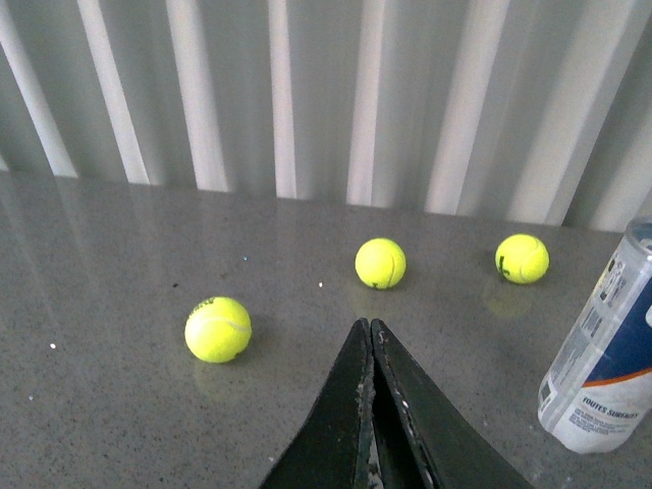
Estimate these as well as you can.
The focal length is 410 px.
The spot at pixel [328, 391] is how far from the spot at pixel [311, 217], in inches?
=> roughly 25.6 inches
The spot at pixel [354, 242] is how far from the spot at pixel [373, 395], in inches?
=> roughly 22.7 inches
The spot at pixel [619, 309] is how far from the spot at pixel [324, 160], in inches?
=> roughly 20.7 inches
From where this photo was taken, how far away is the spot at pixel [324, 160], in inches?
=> roughly 28.7 inches
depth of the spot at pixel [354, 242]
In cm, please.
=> roughly 65.3 centimetres
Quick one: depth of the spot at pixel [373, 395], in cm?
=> roughly 8.0 centimetres
